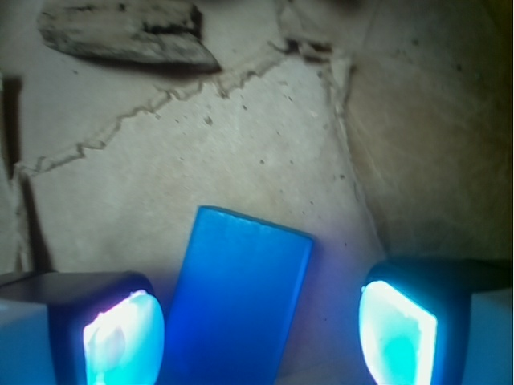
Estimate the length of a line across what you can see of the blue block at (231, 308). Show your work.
Actual size ~ 3.1 cm
Edge pixels: (175, 292), (290, 325)
Size in the image = sqrt((290 - 175)**2 + (325 - 292)**2) = 120 px
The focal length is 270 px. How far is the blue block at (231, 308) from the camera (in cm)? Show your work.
Depth = focal length * actual size / size in the image = 270 * 3.1 / 120 = 7.0 cm
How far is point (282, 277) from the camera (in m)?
0.064
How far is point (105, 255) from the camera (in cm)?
8.4
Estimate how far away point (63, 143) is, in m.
0.088
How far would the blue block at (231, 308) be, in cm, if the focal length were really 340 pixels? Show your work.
Depth = focal length * actual size / size in the image = 340 * 3.1 / 120 = 8.8 cm
